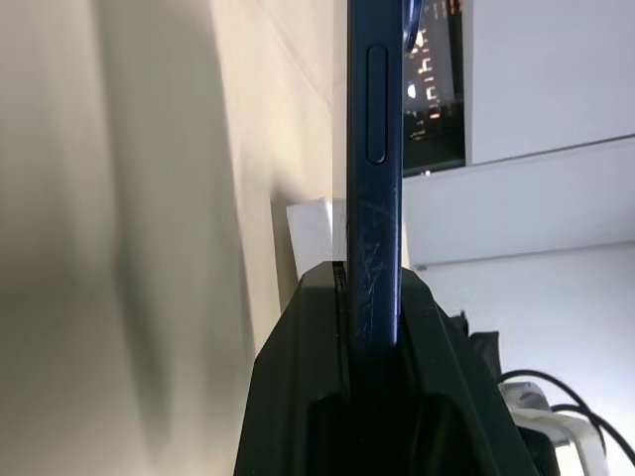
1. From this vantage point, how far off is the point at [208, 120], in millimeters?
177 millimeters
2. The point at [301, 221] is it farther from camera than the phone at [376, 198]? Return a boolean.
true
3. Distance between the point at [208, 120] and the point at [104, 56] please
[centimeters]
5.7 centimeters
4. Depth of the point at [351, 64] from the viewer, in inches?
2.6 inches
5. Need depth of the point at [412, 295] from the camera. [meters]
0.075 meters
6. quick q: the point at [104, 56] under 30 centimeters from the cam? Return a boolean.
true
